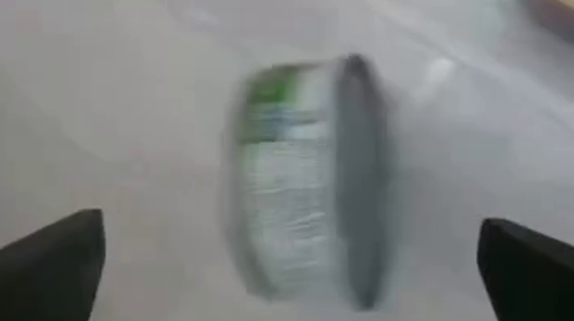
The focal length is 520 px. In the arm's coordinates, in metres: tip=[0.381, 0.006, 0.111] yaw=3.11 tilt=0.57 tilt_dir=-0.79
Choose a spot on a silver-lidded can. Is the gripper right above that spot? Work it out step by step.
Silver-lidded can: pixel (307, 203)
Where the gripper would land: (348, 213)
Gap right in the picture ≈ -0.010 m
Gap up in the picture ≈ 0.003 m
Picture right, in the arm's axes = (cos(yaw), sin(yaw)) = (cos(3.11), sin(3.11)) = (-1.000, 0.032)
Picture up, in the arm's axes = (-sin(yaw), cos(yaw)) = (-0.032, -1.000)
Move = gap right × picture right + gap up × picture up = -0.010 × (-1.000, 0.032) + 0.003 × (-0.032, -1.000) = (0.010, -0.003) m
New position = tip + move = (0.381, 0.006) + (0.010, -0.003) = (0.391, 0.003) m
Distance to move = √(0.010² + (-0.003)²) = 0.010 m
Lined up (within 0.02 m)? 0.010 < 0.02, so yes
